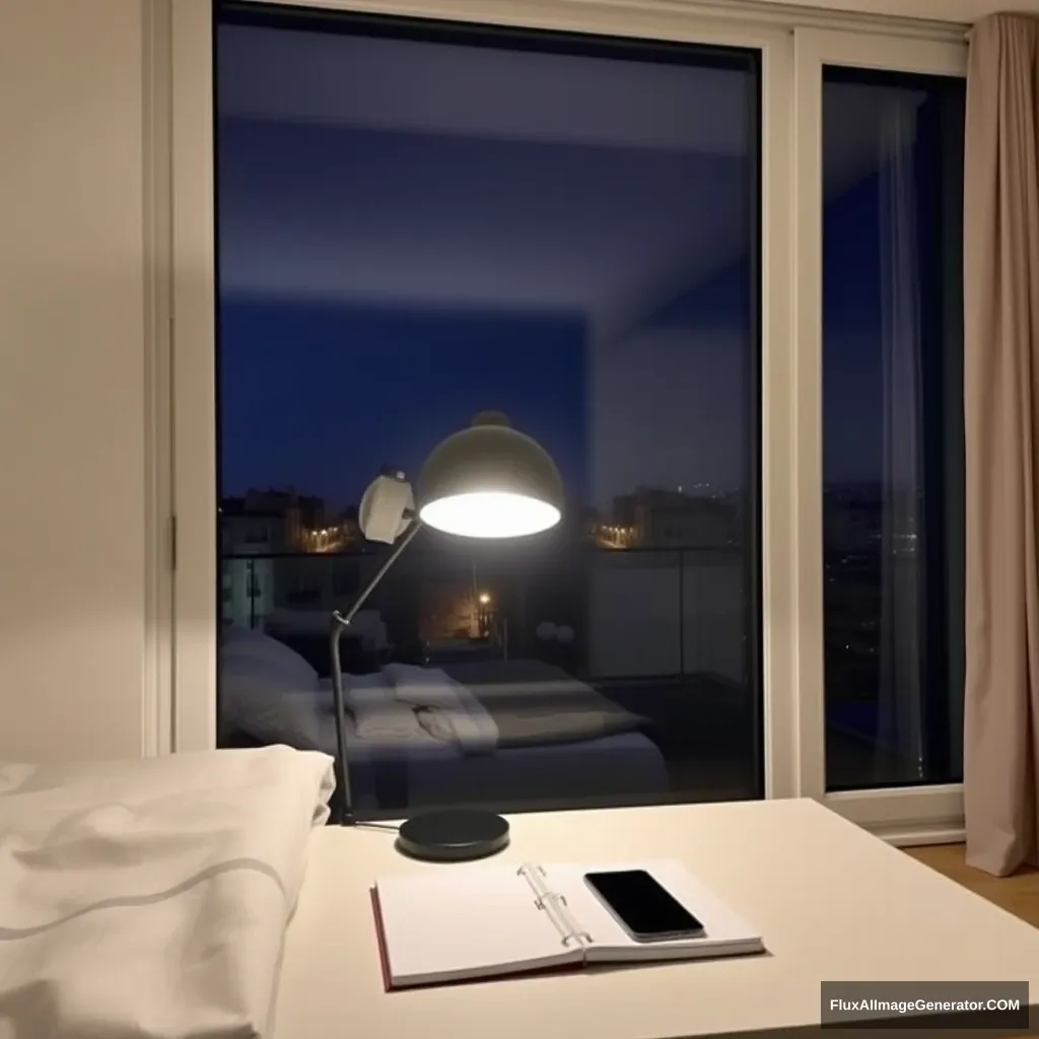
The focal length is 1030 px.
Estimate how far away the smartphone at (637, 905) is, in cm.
123.5
